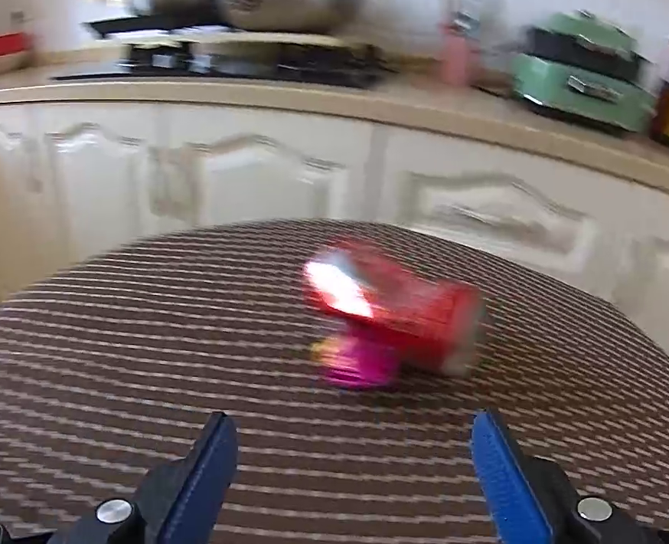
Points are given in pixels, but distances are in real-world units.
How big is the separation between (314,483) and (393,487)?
0.122 feet

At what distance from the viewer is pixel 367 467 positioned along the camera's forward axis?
214mm

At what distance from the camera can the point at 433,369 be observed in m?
0.253

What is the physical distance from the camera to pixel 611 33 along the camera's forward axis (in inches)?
24.65

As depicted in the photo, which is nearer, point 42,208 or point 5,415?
point 5,415

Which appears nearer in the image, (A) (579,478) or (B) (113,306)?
(A) (579,478)

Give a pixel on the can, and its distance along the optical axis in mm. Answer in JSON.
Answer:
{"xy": [398, 309], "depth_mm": 247}

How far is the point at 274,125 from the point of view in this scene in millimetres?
736

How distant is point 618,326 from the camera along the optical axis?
0.332 meters

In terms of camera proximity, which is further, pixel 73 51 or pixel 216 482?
pixel 73 51

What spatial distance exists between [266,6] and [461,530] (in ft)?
2.947

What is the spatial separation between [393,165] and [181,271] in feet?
1.435

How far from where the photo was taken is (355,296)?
25.8 cm

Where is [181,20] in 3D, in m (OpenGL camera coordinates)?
(-0.364, 0.597, -0.964)

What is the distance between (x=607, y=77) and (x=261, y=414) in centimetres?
73.7

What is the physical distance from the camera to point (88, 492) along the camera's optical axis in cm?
18.1

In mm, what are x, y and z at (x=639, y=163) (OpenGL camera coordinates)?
(443, 166, -576)

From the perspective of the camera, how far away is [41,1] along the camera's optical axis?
1349 mm
